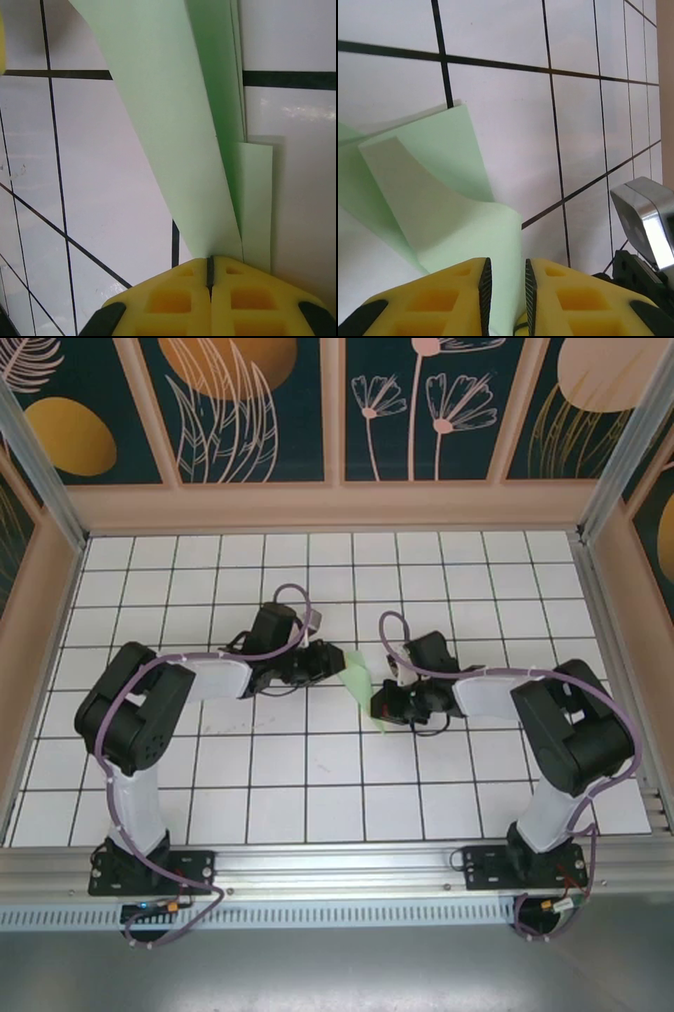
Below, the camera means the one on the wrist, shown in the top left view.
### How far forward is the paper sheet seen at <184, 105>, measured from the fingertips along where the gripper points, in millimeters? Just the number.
18

